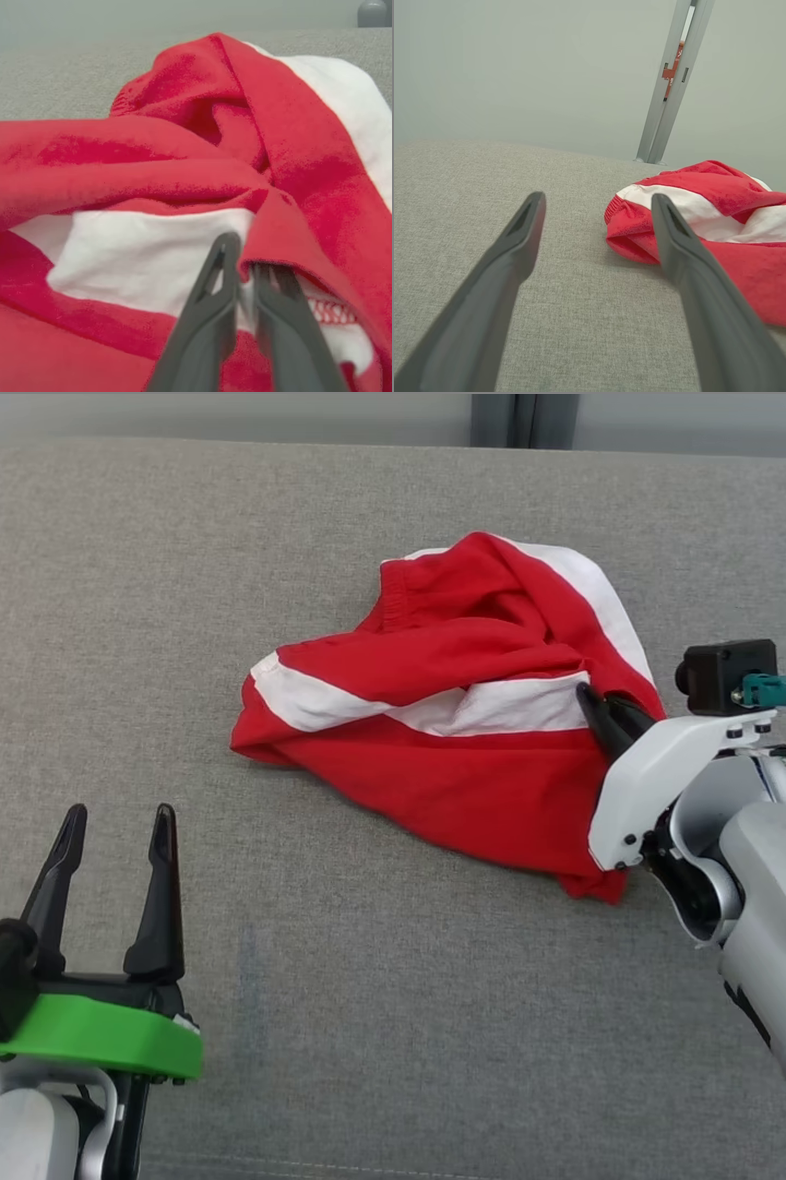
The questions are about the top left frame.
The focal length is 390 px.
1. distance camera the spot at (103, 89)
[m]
~0.320 m
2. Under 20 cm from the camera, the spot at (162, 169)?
Yes
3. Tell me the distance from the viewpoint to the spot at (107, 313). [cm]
~13.4 cm
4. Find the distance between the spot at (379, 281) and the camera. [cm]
~13.1 cm
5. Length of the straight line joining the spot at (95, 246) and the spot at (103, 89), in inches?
~8.6 in
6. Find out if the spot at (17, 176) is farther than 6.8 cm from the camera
Yes
